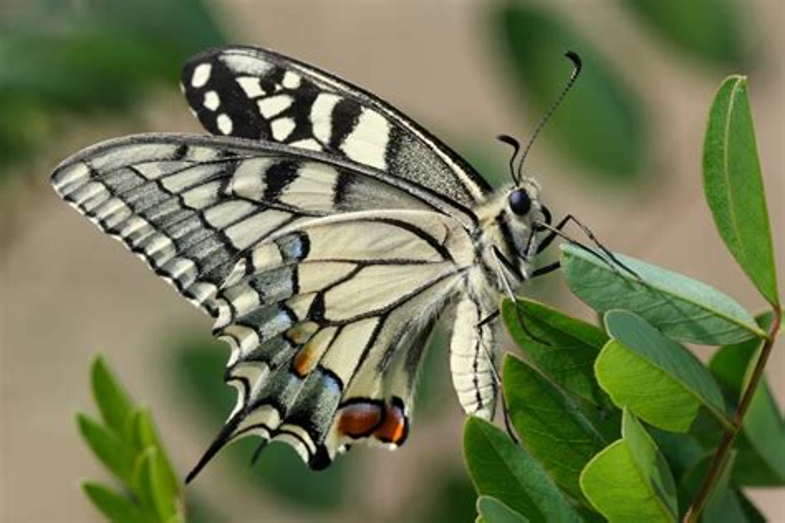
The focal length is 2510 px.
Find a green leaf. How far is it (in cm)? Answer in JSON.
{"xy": [739, 186], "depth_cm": 21.8}
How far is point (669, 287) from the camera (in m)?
0.219
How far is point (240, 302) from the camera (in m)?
0.278
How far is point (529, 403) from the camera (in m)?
0.223
